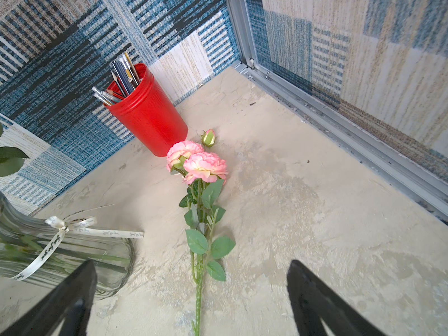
Question: Tell me whether the vase sits left of the fingers.
Answer: yes

Question: How far ahead along the tool axis is the vase from the TCP?
Answer: 81 millimetres

